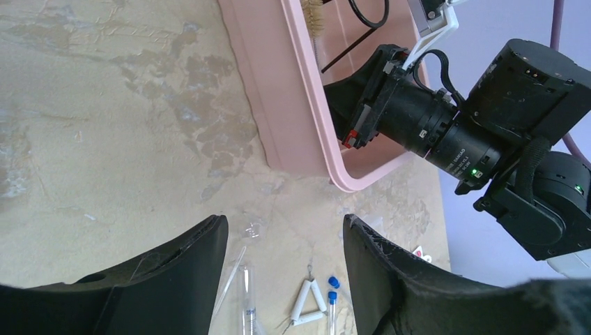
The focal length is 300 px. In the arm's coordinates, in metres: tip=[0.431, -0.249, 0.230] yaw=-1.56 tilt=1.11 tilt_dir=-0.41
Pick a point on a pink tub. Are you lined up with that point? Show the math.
Pink tub: at (265, 24)
Spot straight below the gripper: (160, 213)
Offset right in the image: about 0.054 m
Offset up in the image: about 0.179 m
Image right, in the arm's axes = (cos(yaw), sin(yaw)) = (cos(-1.56), sin(-1.56)) = (0.011, -1.000)
Image up, in the arm's axes = (-sin(yaw), cos(yaw)) = (1.000, 0.011)
Move = offset right * image right + offset up * image up = 0.054 * (0.011, -1.000) + 0.179 * (1.000, 0.011) = (0.180, -0.052) m
Goal = tip + move = (0.431, -0.249) + (0.180, -0.052) = (0.611, -0.301) m
Length of the move = sqrt(0.180^2 + (-0.052)^2) = 0.187 m
Lined up (within 0.02 m)? 0.187 >= 0.02, so no
